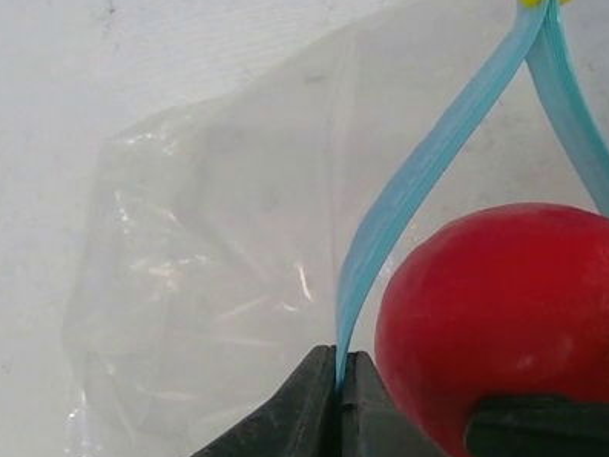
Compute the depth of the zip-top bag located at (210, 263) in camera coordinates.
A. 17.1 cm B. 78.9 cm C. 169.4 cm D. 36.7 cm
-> D. 36.7 cm
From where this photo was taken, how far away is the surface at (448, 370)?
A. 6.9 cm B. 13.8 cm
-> B. 13.8 cm
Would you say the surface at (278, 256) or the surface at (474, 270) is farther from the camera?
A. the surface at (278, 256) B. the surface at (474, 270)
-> A. the surface at (278, 256)
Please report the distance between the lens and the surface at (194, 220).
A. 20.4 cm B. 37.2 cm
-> B. 37.2 cm
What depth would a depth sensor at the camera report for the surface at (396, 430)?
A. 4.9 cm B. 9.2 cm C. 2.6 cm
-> B. 9.2 cm
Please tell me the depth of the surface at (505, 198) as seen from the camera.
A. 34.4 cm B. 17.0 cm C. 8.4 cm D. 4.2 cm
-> A. 34.4 cm
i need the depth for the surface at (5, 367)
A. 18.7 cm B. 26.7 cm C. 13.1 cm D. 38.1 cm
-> D. 38.1 cm
